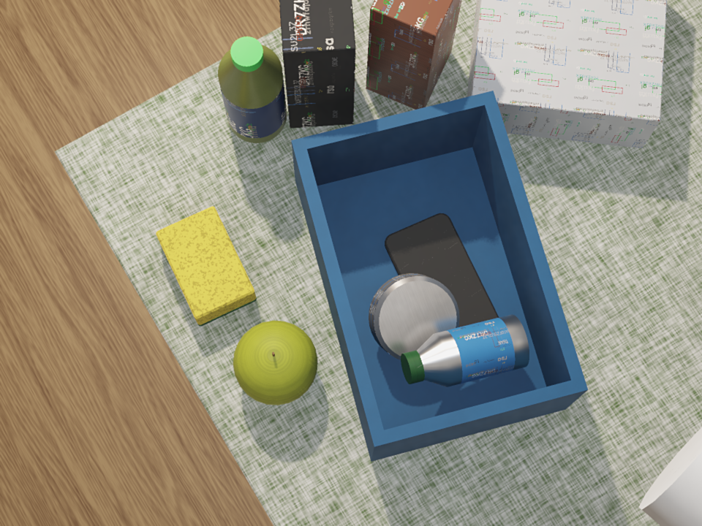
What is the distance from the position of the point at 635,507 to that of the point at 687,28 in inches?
20.26

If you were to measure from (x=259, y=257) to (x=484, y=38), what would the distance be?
1.040 ft

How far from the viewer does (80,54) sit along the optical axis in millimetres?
2160

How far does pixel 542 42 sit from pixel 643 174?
179 mm

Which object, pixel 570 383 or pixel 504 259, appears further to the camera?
pixel 504 259

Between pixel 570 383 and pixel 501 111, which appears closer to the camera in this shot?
pixel 570 383

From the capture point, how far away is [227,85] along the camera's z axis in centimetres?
124.0

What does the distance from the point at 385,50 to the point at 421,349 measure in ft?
0.960

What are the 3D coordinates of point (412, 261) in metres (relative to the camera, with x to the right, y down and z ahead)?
(0.062, -0.002, 1.310)

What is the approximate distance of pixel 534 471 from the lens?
126.7 cm

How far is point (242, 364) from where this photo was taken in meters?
1.227

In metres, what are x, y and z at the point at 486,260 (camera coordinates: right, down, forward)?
(0.138, -0.003, 1.319)

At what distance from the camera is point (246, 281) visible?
4.182 feet

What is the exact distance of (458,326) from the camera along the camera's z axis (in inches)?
49.55

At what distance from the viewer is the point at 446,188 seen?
1.339 m

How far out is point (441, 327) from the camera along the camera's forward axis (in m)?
1.251

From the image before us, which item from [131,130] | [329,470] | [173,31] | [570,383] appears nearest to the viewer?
[570,383]
